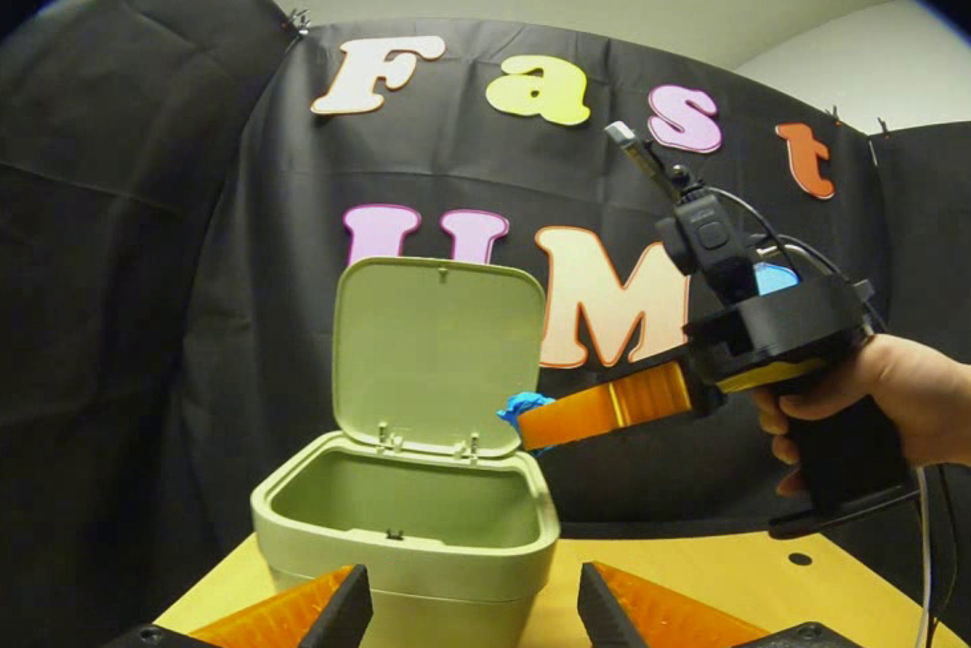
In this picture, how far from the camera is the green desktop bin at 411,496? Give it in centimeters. 41.1 cm.
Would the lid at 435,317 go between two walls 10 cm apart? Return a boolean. False
